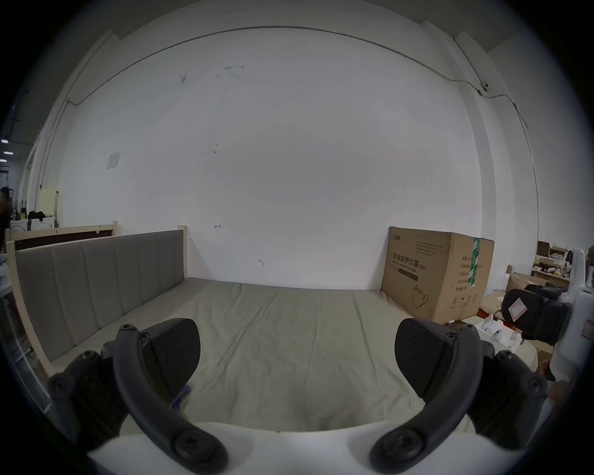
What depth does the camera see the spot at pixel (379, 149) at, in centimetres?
115.8 centimetres
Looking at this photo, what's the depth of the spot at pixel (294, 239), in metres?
1.193 metres
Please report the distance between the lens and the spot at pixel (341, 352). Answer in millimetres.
547 millimetres
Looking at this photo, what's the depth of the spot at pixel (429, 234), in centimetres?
78.7 centimetres
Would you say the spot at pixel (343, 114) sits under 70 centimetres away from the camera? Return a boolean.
false
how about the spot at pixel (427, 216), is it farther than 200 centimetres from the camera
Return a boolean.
false
